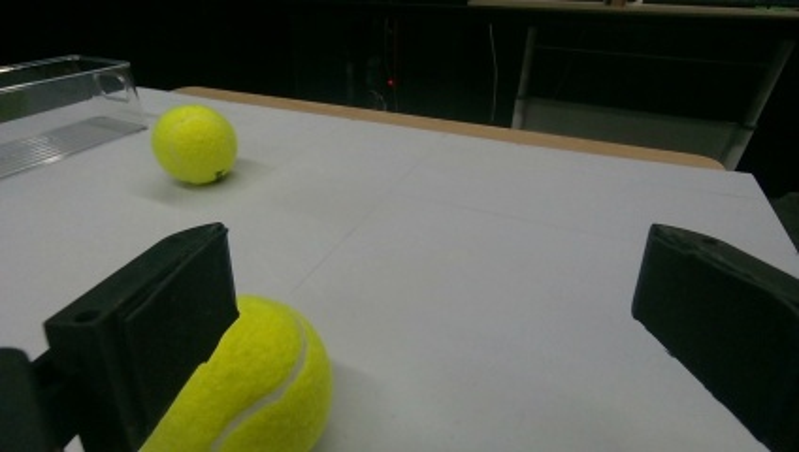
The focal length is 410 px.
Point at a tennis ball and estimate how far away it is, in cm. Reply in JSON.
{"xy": [193, 142], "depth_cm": 31.6}
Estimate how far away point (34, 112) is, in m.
0.368
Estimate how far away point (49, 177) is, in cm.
36.6
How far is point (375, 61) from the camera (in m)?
1.905
